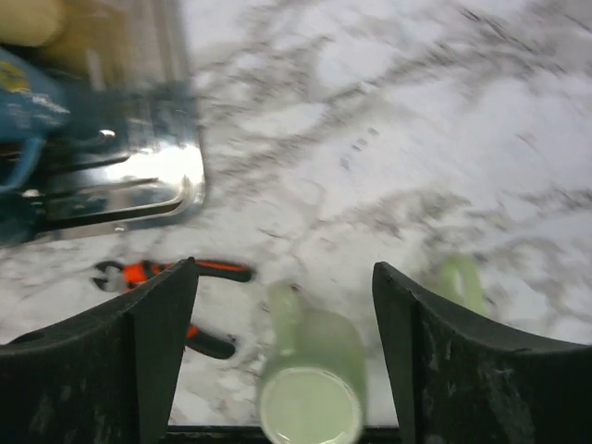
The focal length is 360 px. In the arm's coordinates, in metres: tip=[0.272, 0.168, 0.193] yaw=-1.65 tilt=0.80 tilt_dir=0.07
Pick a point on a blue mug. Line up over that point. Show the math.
Blue mug: pixel (33, 110)
Where the gripper would land: (323, 229)
Offset right in the image ≈ -0.236 m
Offset up in the image ≈ 0.105 m
Image right, in the arm's axes = (cos(yaw), sin(yaw)) = (cos(-1.65), sin(-1.65)) = (-0.079, -0.997)
Image up, in the arm's axes = (-sin(yaw), cos(yaw)) = (0.997, -0.079)
Move = offset right × image right + offset up × image up = -0.236 × (-0.079, -0.997) + 0.105 × (0.997, -0.079) = (0.123, 0.227) m
Target = tip + move = (0.272, 0.168) + (0.123, 0.227) = (0.395, 0.395) m
Length of the move = √(0.123² + 0.227²) = 0.258 m
Lined up before the move (within 0.02 m)? 0.258 ≥ 0.02, so no
